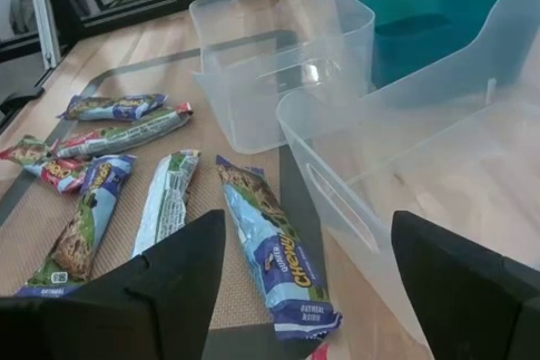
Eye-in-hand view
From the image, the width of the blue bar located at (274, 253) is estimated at 1.2 inches.
